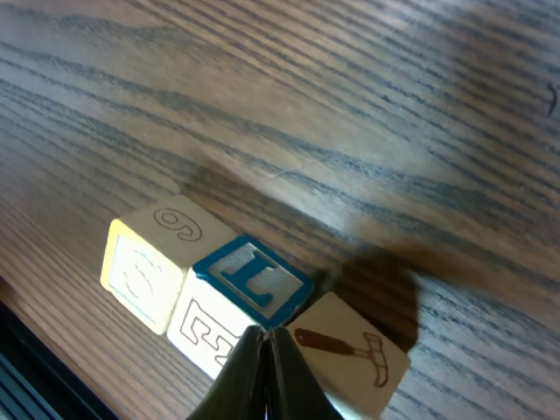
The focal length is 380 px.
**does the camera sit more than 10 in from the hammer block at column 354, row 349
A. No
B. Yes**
A

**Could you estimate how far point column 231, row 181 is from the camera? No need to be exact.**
5 in

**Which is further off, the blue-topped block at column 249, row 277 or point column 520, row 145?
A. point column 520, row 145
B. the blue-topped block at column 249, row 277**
B

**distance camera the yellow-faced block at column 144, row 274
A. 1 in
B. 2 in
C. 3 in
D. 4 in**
D

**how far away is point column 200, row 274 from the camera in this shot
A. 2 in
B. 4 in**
B

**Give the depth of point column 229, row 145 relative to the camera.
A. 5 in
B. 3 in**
A

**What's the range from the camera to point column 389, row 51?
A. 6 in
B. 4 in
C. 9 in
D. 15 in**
B

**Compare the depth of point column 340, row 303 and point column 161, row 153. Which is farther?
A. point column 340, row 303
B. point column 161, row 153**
B

